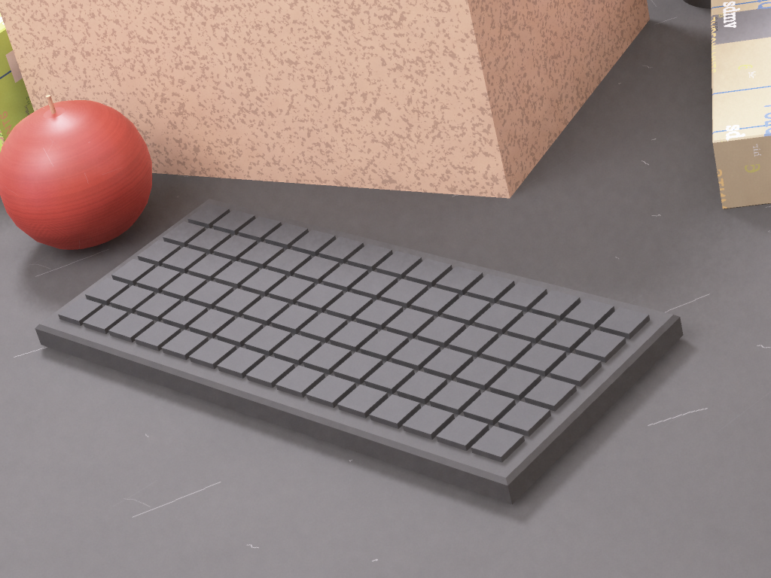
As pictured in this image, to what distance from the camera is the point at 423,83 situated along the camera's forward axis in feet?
3.42

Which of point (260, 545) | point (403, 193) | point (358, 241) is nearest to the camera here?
point (260, 545)

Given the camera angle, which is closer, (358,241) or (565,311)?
(565,311)

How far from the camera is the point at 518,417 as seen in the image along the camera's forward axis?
34.18 inches

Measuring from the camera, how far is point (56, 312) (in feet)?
3.39

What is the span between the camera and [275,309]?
0.98m

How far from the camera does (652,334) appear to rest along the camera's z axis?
90.3cm

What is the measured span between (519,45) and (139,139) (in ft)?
0.69

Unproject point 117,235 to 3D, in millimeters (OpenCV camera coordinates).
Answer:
(-144, -28, 1099)

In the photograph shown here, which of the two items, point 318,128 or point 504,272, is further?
point 318,128

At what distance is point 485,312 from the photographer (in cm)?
94.2

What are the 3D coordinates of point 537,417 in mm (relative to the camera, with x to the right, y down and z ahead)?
(64, 54, 865)

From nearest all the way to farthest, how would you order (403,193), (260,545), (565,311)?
(260,545) → (565,311) → (403,193)

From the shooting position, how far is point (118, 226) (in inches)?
42.87

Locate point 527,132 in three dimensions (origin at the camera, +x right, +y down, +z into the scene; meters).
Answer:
(0.074, -0.082, 1.070)

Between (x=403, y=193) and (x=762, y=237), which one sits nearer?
(x=762, y=237)

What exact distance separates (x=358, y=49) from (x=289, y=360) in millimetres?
189

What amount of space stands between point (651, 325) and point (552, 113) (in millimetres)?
217

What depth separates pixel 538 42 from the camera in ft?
3.52

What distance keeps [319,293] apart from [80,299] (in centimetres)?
13.0

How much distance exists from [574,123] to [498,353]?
0.24 m

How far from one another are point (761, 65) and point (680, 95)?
8.1 cm

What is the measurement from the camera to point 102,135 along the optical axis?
42.26 inches
